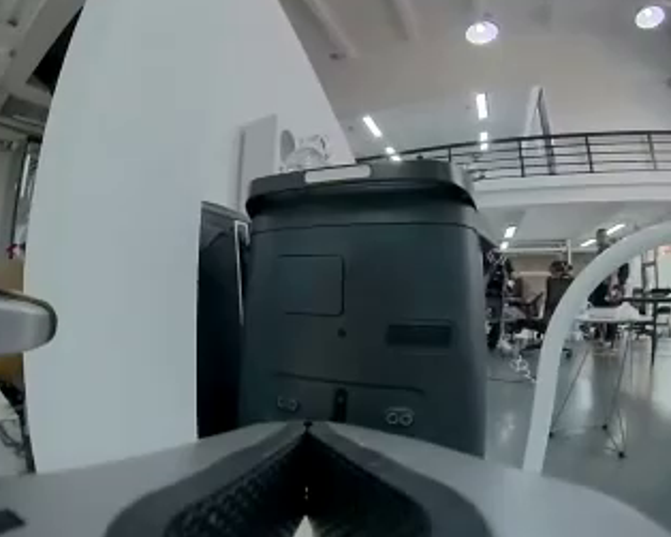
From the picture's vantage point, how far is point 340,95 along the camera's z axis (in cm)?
581.5

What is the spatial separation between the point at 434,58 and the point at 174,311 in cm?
617.7

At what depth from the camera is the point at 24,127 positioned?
2338 millimetres

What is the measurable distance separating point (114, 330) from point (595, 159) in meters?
6.121

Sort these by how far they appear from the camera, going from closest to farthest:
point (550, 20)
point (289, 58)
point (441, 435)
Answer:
1. point (441, 435)
2. point (289, 58)
3. point (550, 20)

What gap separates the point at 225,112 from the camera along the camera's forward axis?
1.801 m

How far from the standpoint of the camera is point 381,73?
17.921ft

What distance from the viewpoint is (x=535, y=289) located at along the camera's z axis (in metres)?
4.436

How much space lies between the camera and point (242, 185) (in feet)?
6.494

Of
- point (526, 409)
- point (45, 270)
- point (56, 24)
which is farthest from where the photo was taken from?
point (526, 409)

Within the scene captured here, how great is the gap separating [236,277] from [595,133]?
18.804 feet

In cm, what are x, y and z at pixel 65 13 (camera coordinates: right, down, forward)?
(-163.3, -159.9, 129.1)

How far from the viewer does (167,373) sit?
48.6cm

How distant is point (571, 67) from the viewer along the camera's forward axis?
415.5cm

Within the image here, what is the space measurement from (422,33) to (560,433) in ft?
19.676

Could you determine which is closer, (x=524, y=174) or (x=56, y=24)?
(x=56, y=24)

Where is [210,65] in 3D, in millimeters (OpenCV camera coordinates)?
(-248, -415, 565)

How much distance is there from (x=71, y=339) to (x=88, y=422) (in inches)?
4.93

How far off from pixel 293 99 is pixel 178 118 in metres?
2.314

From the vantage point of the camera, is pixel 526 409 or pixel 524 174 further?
pixel 524 174

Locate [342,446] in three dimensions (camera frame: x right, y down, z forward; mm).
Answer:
(3, 55, 93)

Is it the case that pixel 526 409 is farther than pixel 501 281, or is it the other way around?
pixel 501 281

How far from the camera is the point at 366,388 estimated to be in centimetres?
61.0
